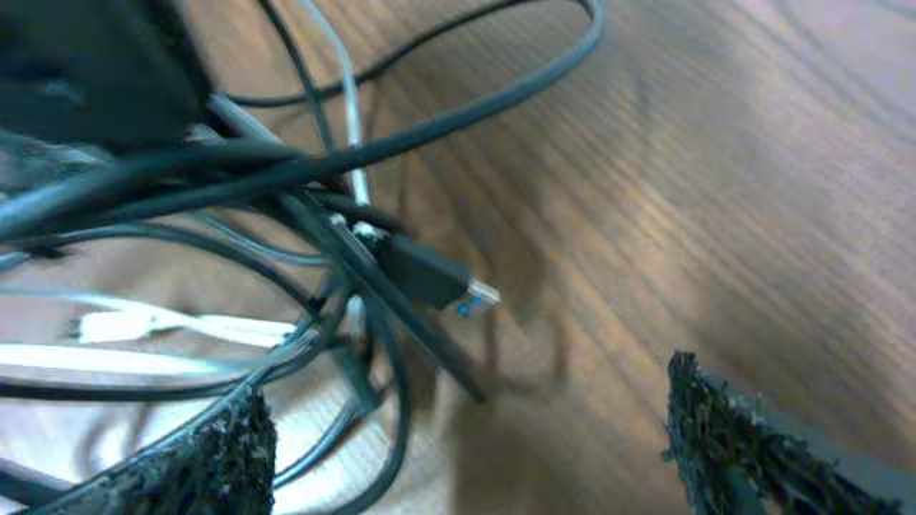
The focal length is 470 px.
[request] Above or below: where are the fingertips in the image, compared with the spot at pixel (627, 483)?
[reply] Above.
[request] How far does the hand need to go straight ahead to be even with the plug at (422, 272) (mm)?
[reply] 38 mm forward.
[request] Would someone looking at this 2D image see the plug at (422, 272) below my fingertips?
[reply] No.
